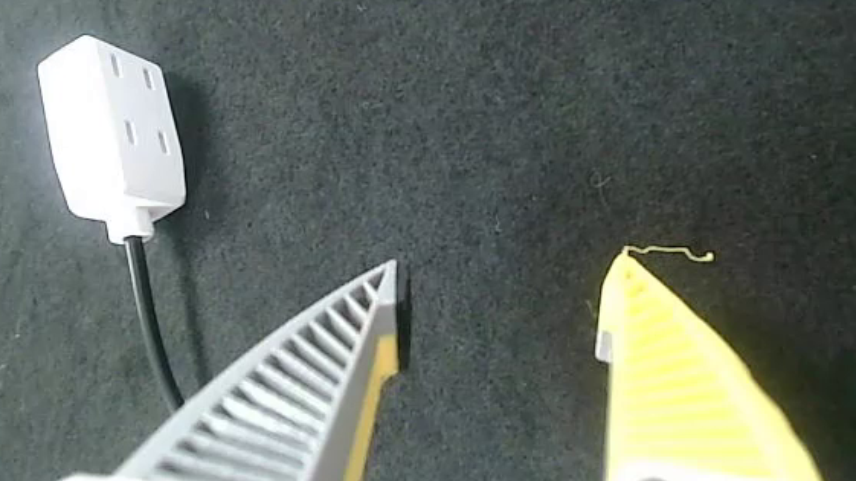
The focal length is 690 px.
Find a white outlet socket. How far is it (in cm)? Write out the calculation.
Position in the image: (113, 133)
Edge pixels: (91, 37), (135, 237)
Apparent size = sqrt((135 - 91)**2 + (237 - 37)**2) = 205 px
Physical size ~ 5.7 cm
Depth = focal length * physical size / apparent size = 690 * 5.7 / 205 = 19.2 cm
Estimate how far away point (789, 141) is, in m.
0.14
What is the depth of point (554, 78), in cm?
16.7
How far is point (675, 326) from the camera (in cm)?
10.5
